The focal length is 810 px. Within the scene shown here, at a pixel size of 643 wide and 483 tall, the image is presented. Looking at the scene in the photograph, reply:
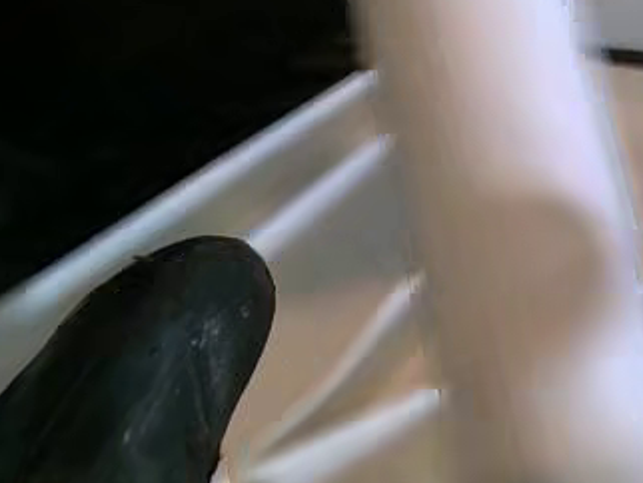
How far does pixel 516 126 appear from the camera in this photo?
0.329 ft

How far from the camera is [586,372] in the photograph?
0.094m

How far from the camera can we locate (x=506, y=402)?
0.315ft

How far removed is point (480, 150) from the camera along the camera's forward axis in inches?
3.95

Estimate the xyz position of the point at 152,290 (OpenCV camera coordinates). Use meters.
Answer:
(-0.016, 0.005, 0.083)

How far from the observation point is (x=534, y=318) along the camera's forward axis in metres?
0.095

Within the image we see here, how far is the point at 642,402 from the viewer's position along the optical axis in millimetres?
95

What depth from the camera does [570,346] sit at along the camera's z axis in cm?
9.5

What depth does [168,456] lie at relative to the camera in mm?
76

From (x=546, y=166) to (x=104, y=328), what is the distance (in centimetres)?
5.5

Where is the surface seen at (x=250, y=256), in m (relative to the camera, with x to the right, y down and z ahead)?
(-0.008, 0.002, 0.099)

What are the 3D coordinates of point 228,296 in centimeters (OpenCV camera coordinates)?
(-1.0, 0.6, 9.0)

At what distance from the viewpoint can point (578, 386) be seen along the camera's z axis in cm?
9.4
